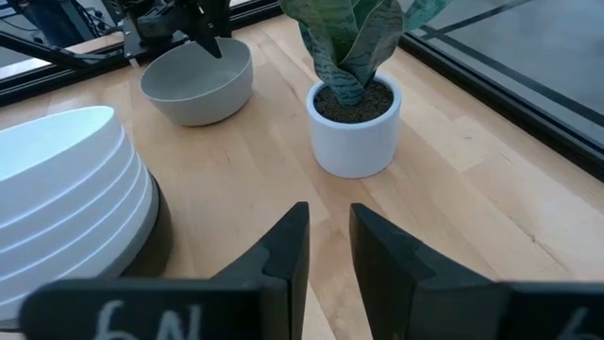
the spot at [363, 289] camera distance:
3.6 inches
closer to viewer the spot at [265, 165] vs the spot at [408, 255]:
the spot at [408, 255]
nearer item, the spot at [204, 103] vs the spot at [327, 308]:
the spot at [327, 308]
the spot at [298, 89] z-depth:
18.0 inches
